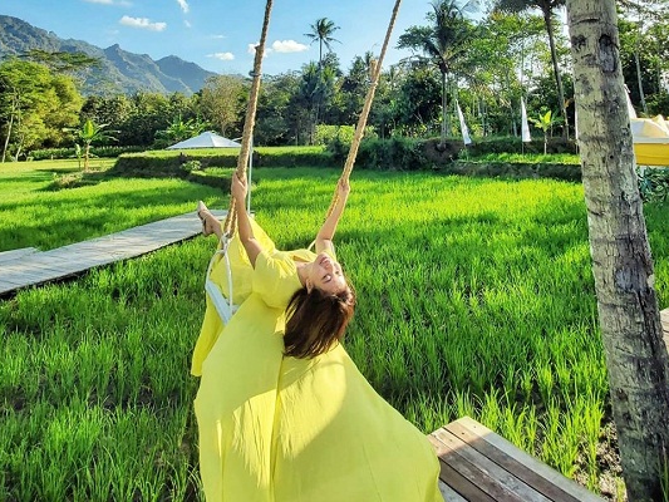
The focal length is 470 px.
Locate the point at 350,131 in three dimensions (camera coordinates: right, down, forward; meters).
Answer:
(1.03, -7.52, 29.34)

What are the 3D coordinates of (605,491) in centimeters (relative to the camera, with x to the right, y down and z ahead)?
(99, 88, 171)

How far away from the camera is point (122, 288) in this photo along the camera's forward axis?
4.25 metres

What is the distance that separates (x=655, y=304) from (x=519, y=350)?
1242mm

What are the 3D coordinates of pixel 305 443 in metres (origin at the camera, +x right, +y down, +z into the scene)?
(-0.07, 0.45, 1.09)

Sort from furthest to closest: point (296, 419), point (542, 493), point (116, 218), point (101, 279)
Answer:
point (116, 218) → point (101, 279) → point (542, 493) → point (296, 419)

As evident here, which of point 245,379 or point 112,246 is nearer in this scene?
point 245,379

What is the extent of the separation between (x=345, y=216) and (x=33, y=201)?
25.7 feet

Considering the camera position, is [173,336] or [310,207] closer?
[173,336]

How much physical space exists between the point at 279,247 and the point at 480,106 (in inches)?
946

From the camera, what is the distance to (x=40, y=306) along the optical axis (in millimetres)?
3699

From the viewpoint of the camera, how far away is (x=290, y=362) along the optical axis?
3.88ft

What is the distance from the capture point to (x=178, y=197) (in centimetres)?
1113

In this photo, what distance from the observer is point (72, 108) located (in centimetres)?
3905

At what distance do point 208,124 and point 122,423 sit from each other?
34829mm

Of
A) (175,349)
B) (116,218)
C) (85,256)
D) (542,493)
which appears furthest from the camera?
(116,218)

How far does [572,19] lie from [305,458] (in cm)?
140

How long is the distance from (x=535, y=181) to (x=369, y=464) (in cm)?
1046

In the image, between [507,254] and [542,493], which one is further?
[507,254]

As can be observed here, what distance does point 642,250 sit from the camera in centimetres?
137

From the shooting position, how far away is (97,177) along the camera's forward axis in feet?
61.8

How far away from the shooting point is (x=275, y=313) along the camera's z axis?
1.28 metres

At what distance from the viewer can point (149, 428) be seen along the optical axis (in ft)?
6.68
